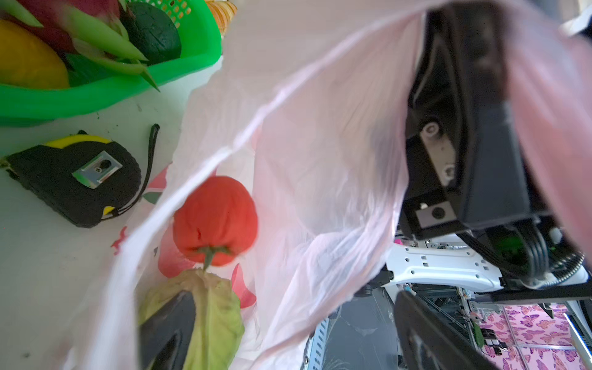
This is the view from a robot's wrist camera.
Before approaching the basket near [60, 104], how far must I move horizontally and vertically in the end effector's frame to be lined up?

Left by 14.8 cm and up by 7.2 cm

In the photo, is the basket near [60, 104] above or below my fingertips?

Above

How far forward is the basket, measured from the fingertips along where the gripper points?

7.9 cm

